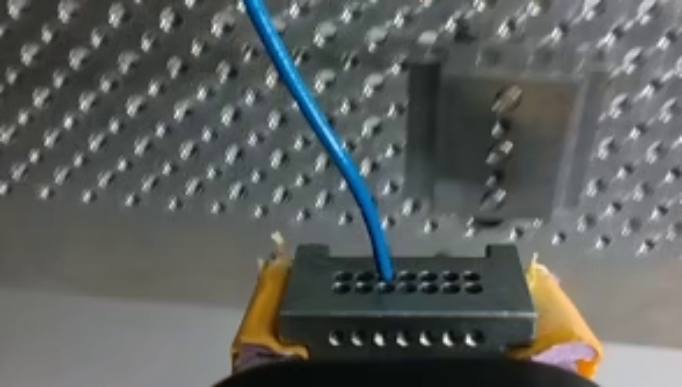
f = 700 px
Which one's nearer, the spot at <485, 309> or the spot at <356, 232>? I'd say the spot at <485, 309>.
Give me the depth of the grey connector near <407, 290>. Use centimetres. Estimated at 12.8 cm.
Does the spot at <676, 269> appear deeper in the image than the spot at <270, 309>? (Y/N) Y
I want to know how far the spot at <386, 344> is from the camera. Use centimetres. Roughly 12.3 cm.
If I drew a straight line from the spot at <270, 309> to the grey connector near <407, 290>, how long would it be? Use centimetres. Straight line: 2.6 cm.
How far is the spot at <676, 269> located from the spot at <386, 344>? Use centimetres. It's about 25.3 cm.
